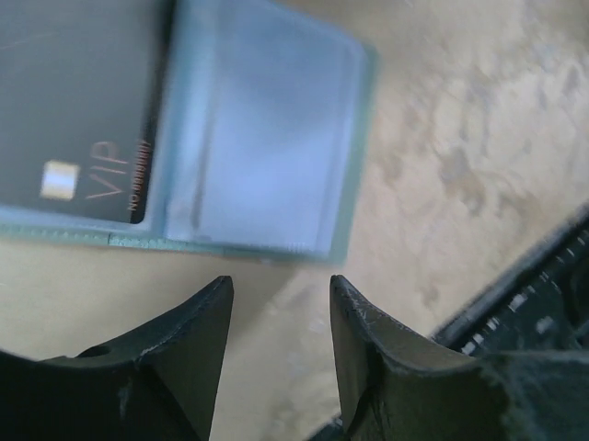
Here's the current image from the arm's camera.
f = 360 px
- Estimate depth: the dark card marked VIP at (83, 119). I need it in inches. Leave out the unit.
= 4.7
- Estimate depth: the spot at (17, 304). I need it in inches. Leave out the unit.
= 4.7
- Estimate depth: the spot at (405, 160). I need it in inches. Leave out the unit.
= 7.4
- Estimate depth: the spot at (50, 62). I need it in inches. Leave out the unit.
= 4.5
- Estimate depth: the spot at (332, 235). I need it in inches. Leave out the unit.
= 6.7
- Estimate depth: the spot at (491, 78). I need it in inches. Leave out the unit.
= 8.3
